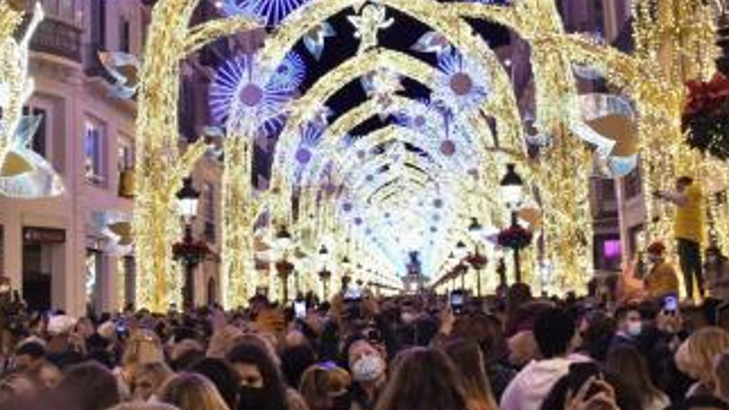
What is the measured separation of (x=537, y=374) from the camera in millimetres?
7242

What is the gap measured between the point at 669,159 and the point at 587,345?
521 cm

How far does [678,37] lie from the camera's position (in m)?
14.8

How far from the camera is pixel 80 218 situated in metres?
37.5

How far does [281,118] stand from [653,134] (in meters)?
43.0

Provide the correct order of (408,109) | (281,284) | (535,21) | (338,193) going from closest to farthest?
(535,21) < (281,284) < (408,109) < (338,193)

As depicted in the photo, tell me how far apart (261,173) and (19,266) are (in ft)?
148

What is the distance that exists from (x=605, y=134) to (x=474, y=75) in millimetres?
21323

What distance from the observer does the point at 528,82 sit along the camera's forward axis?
70.7 meters

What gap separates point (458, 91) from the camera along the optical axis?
4260cm

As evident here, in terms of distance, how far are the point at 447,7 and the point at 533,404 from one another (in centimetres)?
2867

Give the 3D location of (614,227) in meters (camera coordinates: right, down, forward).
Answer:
(11.50, 1.01, 57.97)

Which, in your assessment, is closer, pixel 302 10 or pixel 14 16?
pixel 14 16

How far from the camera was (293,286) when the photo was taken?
6712 centimetres

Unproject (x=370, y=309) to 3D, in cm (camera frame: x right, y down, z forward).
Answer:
(11, 209, 2532)

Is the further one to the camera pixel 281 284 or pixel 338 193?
pixel 338 193

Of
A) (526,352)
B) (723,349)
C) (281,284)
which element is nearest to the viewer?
(723,349)

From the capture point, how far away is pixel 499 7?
98.4 ft

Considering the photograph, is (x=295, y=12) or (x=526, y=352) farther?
(x=295, y=12)

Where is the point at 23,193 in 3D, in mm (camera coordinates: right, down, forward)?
(-6251, -205, 22612)

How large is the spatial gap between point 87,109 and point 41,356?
1116 inches

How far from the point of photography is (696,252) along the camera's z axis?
1471 cm

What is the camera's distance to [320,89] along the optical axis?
48.8m
